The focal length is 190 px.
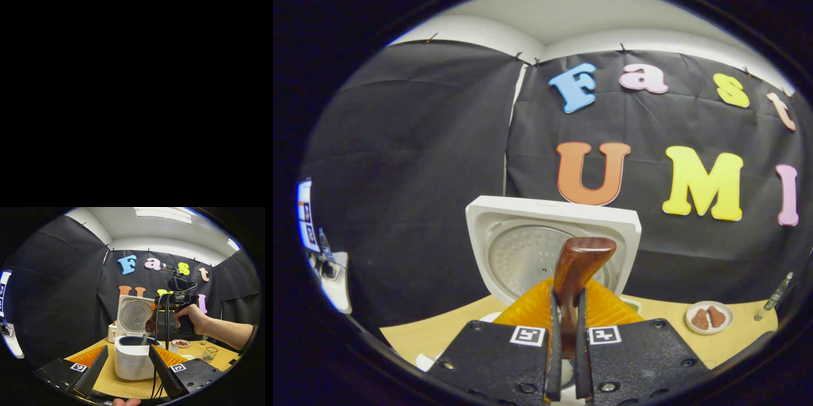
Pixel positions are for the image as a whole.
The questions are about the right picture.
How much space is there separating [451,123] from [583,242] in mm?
875

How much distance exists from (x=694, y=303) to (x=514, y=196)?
3.334 feet

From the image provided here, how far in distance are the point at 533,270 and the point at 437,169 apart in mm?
721

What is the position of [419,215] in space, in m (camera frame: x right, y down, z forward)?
(-0.584, 0.065, 0.696)

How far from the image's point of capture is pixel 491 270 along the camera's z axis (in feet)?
0.74

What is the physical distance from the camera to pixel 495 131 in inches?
29.01

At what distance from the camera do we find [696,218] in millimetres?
476

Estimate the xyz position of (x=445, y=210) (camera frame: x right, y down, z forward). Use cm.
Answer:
(-43.5, 3.3, 70.9)

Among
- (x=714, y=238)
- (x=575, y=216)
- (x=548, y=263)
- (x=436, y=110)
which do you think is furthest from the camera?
(x=436, y=110)

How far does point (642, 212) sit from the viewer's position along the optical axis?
0.59 m

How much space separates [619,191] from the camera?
64.4cm

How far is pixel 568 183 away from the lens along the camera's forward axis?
0.72 metres

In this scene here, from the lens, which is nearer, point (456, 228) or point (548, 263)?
point (548, 263)

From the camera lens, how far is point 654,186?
57.2 cm

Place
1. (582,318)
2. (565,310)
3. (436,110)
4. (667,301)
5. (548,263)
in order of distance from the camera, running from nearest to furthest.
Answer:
1. (582,318)
2. (565,310)
3. (548,263)
4. (667,301)
5. (436,110)

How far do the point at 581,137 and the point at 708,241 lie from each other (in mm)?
713

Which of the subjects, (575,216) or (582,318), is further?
(575,216)

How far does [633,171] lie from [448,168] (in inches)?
30.34

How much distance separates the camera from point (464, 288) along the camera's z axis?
0.76 m

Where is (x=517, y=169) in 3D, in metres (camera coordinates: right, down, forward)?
(-0.126, -0.176, 0.832)

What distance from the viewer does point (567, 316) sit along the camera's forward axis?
92 mm

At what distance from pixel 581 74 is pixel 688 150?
65.8 centimetres

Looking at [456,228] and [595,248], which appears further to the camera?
[456,228]
